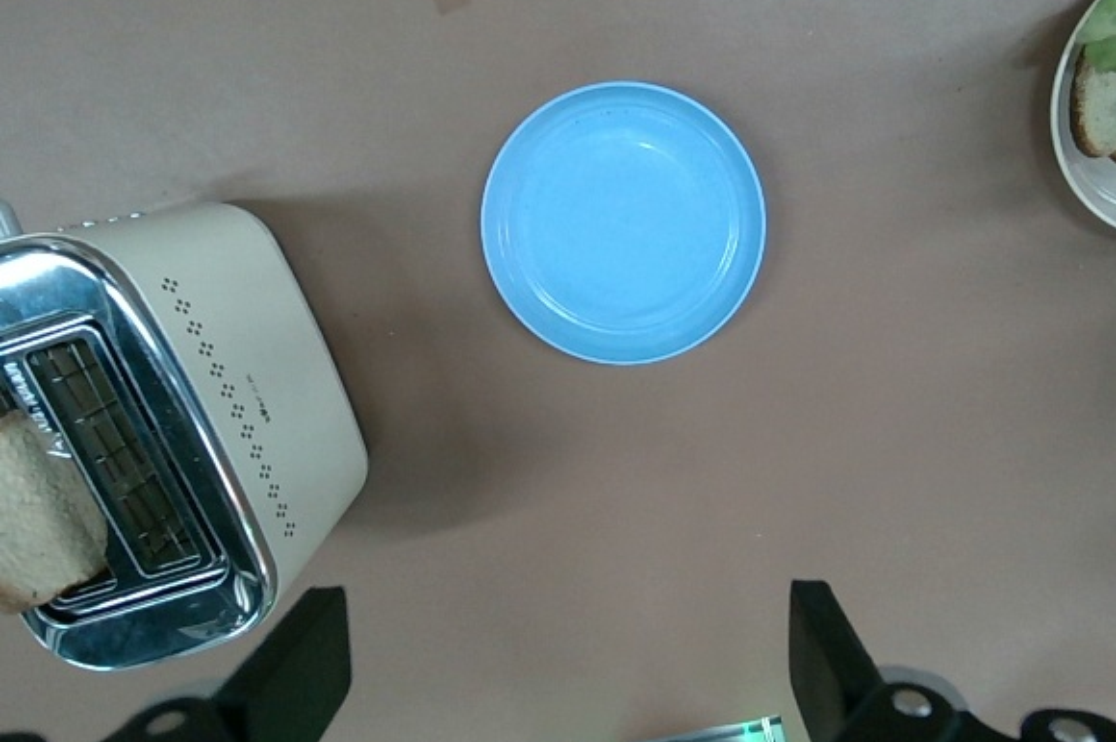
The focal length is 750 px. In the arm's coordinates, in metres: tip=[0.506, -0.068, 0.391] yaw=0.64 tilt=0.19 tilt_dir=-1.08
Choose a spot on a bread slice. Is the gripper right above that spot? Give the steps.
Bread slice: pixel (52, 525)
Spot straight below the gripper: (621, 258)
Error right in the picture ≈ -0.306 m
Error up in the picture ≈ -0.106 m
Picture right, in the arm's axes = (cos(yaw), sin(yaw)) = (cos(0.64), sin(0.64)) = (0.802, 0.597)
Picture up, in the arm's axes = (-sin(yaw), cos(yaw)) = (-0.597, 0.802)
Move = error right × picture right + error up × picture up = -0.306 × (0.802, 0.597) + (-0.106) × (-0.597, 0.802) = (-0.182, -0.268) m
New position = tip + move = (0.506, -0.068) + (-0.182, -0.268) = (0.324, -0.336) m
Distance to move = √((-0.182)² + (-0.268)²) = 0.324 m
Lined up (within 0.02 m)? 0.324 ≥ 0.02, so no
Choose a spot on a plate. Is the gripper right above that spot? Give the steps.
Plate: pixel (622, 223)
Spot straight below the gripper: (621, 258)
Error right in the picture ≈ 0.001 m
Error up in the picture ≈ 0.024 m
Picture right, in the arm's axes = (cos(yaw), sin(yaw)) = (cos(0.64), sin(0.64)) = (0.802, 0.597)
Picture up, in the arm's axes = (-sin(yaw), cos(yaw)) = (-0.597, 0.802)
Move = error right × picture right + error up × picture up = 0.001 × (0.802, 0.597) + 0.024 × (-0.597, 0.802) = (-0.014, 0.020) m
New position = tip + move = (0.506, -0.068) + (-0.014, 0.020) = (0.492, -0.048) m
Distance to move = √((-0.014)² + 0.020²) = 0.024 m
Lined up (within 0.02 m)? 0.024 ≥ 0.02, so no
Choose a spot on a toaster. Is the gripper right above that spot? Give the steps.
Toaster: pixel (164, 352)
Spot straight below the gripper: (621, 258)
Error right in the picture ≈ -0.235 m
Error up in the picture ≈ -0.012 m
Picture right, in the arm's axes = (cos(yaw), sin(yaw)) = (cos(0.64), sin(0.64)) = (0.802, 0.597)
Picture up, in the arm's axes = (-sin(yaw), cos(yaw)) = (-0.597, 0.802)
Move = error right × picture right + error up × picture up = -0.235 × (0.802, 0.597) + (-0.012) × (-0.597, 0.802) = (-0.181, -0.150) m
New position = tip + move = (0.506, -0.068) + (-0.181, -0.150) = (0.325, -0.218) m
Distance to move = √((-0.181)² + (-0.150)²) = 0.235 m
Lined up (within 0.02 m)? 0.235 ≥ 0.02, so no
